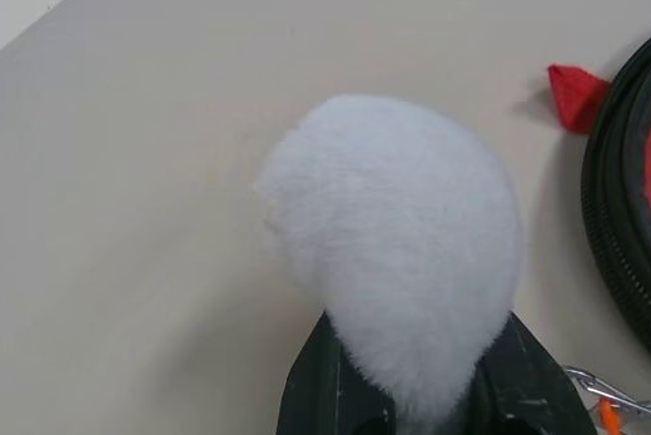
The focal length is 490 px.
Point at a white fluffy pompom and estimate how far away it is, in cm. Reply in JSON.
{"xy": [393, 220], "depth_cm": 6.6}
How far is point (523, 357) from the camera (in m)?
0.07
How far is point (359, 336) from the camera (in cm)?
6.5
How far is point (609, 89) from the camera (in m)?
0.17
